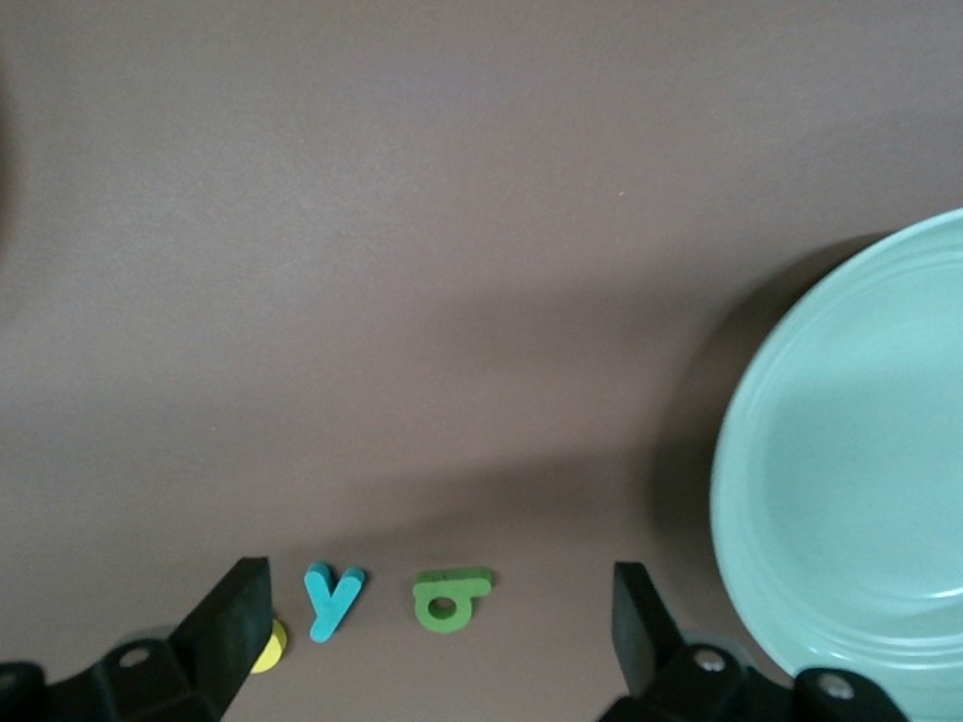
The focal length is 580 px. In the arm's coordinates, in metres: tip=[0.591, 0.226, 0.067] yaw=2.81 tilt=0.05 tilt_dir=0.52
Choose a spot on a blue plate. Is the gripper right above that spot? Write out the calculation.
Blue plate: pixel (837, 473)
Spot straight below the gripper: (463, 482)
Error right in the picture ≈ 0.149 m
Error up in the picture ≈ 0.005 m
Picture right, in the arm's axes = (cos(yaw), sin(yaw)) = (cos(2.81), sin(2.81)) = (-0.946, 0.326)
Picture up, in the arm's axes = (-sin(yaw), cos(yaw)) = (-0.326, -0.946)
Move = error right · picture right + error up · picture up = 0.149 · (-0.946, 0.326) + 0.005 · (-0.326, -0.946) = (-0.143, 0.044) m
Target = tip + move = (0.591, 0.226) + (-0.143, 0.044) = (0.448, 0.270) m
Length of the move = √((-0.143)² + 0.044²) = 0.150 m
Lined up (within 0.02 m)? 0.150 ≥ 0.02, so no
